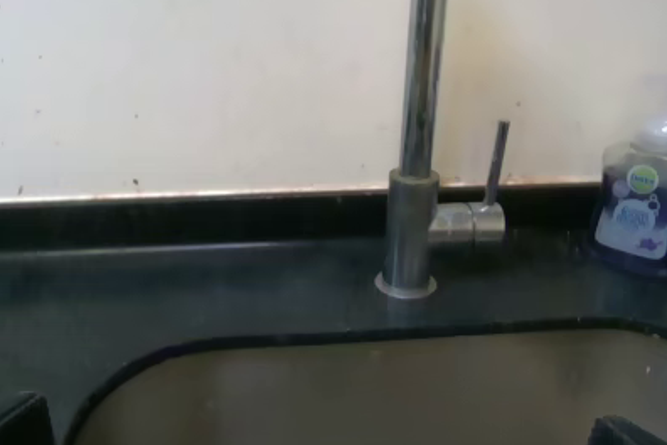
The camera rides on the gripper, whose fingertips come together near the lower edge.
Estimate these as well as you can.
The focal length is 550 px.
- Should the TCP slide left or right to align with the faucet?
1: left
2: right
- 2
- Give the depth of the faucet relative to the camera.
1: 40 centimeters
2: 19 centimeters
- 1
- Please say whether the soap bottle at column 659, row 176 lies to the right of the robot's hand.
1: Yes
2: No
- 1
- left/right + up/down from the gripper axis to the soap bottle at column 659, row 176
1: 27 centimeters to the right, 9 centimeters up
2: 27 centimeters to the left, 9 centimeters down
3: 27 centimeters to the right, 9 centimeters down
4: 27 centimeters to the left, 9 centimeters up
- 3
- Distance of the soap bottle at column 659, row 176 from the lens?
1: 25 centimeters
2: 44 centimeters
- 2
